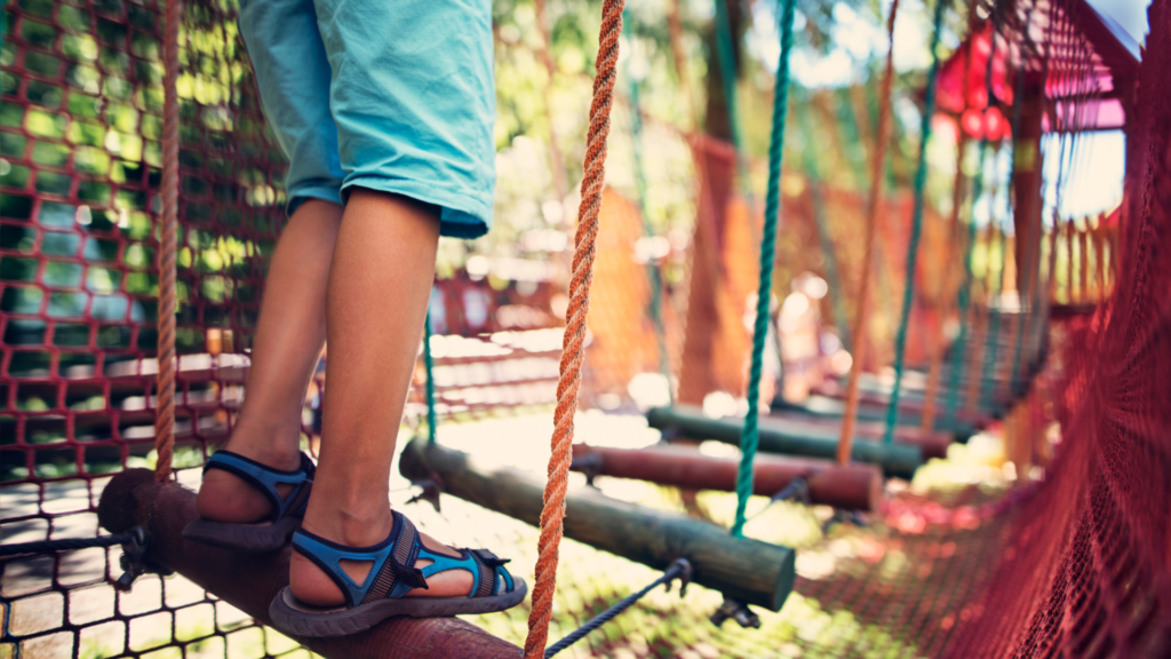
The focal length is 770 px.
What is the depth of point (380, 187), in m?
0.572
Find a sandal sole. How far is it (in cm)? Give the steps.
Location: (381, 610)
Opposite edges: (273, 621), (524, 598)
Size in pixels = √((524 - 273)² + (621 - 598)²) = 252 px
Actual size ≈ 18.9 cm
Distance from the camera = focal length × actual size / size in pixels = 770 × 18.9 / 252 = 57.7 cm
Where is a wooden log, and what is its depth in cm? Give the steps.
Location: (620, 528)
Opposite edges: (401, 458), (791, 584)
Size in pixels = √((791 - 401)² + (584 - 458)²) = 410 px
Actual size ≈ 46.4 cm
Distance from the camera = focal length × actual size / size in pixels = 770 × 46.4 / 410 = 87.1 cm
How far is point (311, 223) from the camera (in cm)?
72.6
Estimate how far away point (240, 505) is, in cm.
65.9
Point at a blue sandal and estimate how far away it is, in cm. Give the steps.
Location: (392, 584)
Opposite edges: (278, 594), (522, 579)
Size in pixels = √((522 - 278)² + (594 - 579)²) = 244 px
Actual size ≈ 18.7 cm
Distance from the camera = focal length × actual size / size in pixels = 770 × 18.7 / 244 = 59.0 cm
